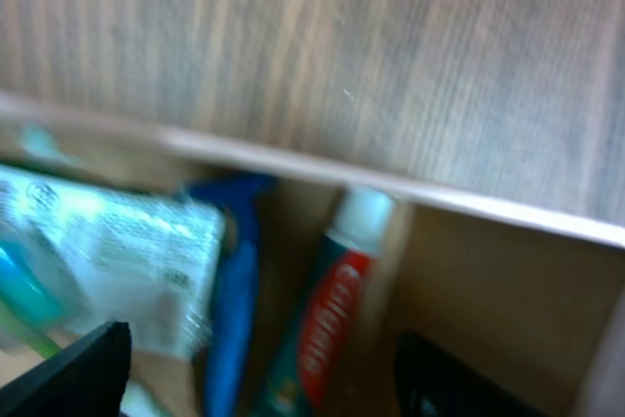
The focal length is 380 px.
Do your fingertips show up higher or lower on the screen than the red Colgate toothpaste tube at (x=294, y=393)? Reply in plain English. In the photo, the fingertips appear higher than the red Colgate toothpaste tube at (x=294, y=393).
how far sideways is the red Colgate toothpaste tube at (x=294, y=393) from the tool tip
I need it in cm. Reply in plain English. The arm's lateral step to align the jaws with the red Colgate toothpaste tube at (x=294, y=393) is 1.3 cm to the right.
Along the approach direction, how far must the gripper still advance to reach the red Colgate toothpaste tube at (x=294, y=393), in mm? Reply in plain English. In the gripper's forward direction, the gap from the tips to the red Colgate toothpaste tube at (x=294, y=393) measures 29 mm.
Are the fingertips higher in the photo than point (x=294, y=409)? Yes.
